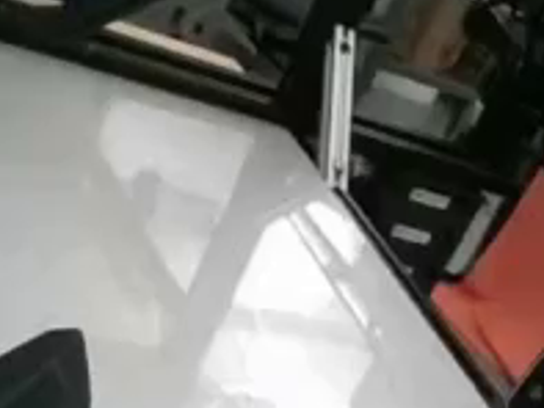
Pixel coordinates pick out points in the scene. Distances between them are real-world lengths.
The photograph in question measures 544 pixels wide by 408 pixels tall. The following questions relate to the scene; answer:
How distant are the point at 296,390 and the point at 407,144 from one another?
500 millimetres

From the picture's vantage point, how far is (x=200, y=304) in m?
0.483

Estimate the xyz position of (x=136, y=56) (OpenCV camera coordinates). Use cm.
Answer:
(-12.1, -13.2, 81.2)

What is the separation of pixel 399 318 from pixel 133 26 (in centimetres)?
44.3

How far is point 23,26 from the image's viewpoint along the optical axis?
0.753 metres

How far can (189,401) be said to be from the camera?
0.402m

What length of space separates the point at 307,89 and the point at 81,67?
21.0 centimetres

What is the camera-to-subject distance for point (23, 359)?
98 millimetres

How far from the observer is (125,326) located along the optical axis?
435mm

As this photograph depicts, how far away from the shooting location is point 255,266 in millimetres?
556

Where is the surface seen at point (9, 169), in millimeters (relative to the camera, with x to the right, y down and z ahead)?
(-154, -20, 533)

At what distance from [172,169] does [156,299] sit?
0.190 metres

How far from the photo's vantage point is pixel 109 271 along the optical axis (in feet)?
1.553

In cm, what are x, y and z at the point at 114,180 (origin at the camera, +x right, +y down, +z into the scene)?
(-10.2, -1.5, 58.6)

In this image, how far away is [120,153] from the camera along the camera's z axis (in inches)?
24.83

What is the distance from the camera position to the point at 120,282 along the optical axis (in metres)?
0.470
